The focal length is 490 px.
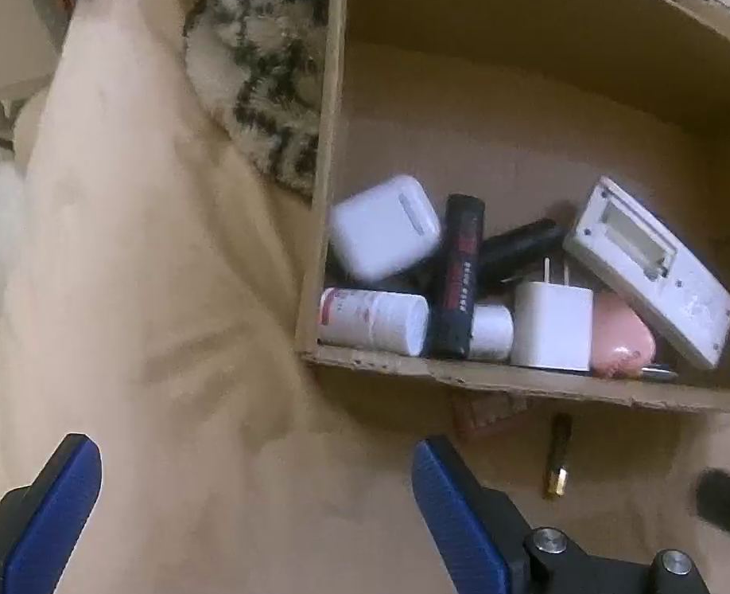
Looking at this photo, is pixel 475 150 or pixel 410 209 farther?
pixel 475 150

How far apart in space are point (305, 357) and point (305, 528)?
10.1 cm

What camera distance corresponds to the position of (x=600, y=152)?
276 mm

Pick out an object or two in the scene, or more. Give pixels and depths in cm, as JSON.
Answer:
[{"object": "black-and-cream patterned rug", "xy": [262, 29], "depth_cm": 24.5}, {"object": "gold-tipped battery", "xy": [557, 454], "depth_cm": 23.4}, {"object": "cardboard box", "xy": [564, 393], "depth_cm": 15.9}, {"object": "white earbud case", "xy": [386, 227], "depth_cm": 23.5}, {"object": "white plug charger", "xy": [552, 326], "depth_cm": 23.6}, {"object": "white bottle", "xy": [372, 319], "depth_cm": 21.2}]

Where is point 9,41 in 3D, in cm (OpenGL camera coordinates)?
(-55.5, 43.8, -57.0)

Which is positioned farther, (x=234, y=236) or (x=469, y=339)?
(x=234, y=236)

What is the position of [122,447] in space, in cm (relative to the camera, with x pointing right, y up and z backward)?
(-11.1, -7.1, -20.1)

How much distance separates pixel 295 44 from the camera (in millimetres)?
246

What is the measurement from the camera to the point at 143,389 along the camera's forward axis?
0.214 metres

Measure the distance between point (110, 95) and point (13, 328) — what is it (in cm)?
17.4

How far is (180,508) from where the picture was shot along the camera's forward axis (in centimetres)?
19.5

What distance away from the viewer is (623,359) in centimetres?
23.0

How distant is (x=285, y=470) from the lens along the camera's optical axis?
0.210m

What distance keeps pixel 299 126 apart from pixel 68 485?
0.215m

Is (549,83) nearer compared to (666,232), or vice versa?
(666,232)

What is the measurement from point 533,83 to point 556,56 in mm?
26

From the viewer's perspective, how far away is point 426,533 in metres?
0.210

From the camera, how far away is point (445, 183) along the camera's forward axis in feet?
0.854
